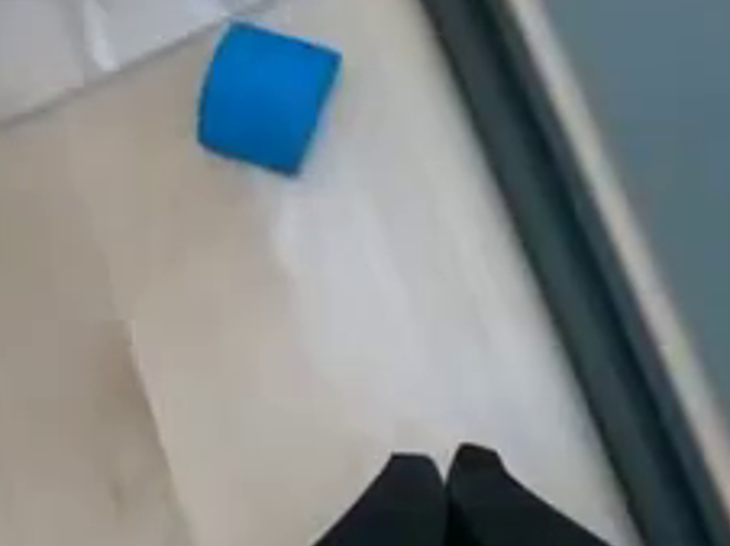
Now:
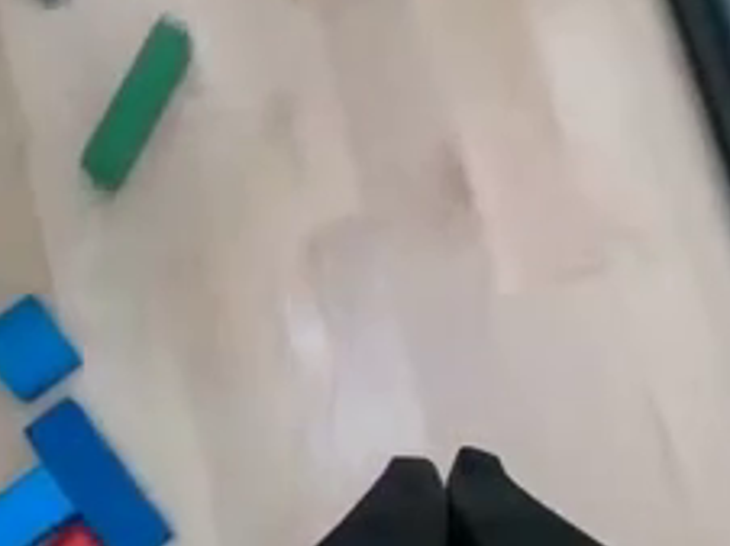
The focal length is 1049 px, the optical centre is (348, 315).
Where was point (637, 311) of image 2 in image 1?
out of view
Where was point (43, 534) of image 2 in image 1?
out of view
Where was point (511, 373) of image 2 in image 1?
out of view
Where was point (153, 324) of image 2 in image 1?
out of view
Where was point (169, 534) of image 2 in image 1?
out of view
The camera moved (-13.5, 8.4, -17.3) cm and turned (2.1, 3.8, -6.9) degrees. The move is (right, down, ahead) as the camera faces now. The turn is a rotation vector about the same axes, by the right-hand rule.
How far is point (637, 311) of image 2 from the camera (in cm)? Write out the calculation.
Match in image 1: out of view, so can't triangulate
Depth ≈ 45.7 cm
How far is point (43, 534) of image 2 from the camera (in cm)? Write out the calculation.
Match in image 1: out of view, so can't triangulate
Depth ≈ 41.5 cm
